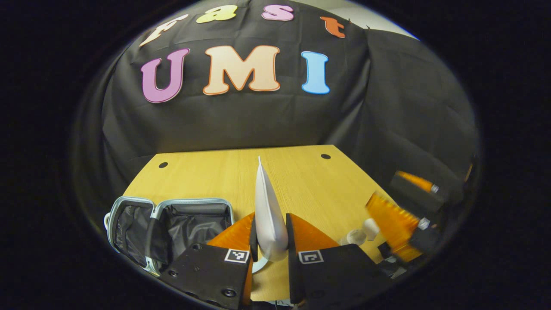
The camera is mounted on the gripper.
Seen from the camera, of the spot at x=203, y=227 and the wooden table @ x=301, y=181 the further one is the wooden table @ x=301, y=181.
Of the white tube @ x=267, y=211 and the open suitcase @ x=172, y=228, the one sitting further away is the open suitcase.
Seen from the camera, the spot at x=390, y=168 lies at a depth of 0.73 m.
For the spot at x=171, y=227 versus the spot at x=373, y=185, the deeper object is the spot at x=373, y=185.
Straight-line distance, the spot at x=171, y=227 to the white tube @ x=267, y=211: 0.39 m.
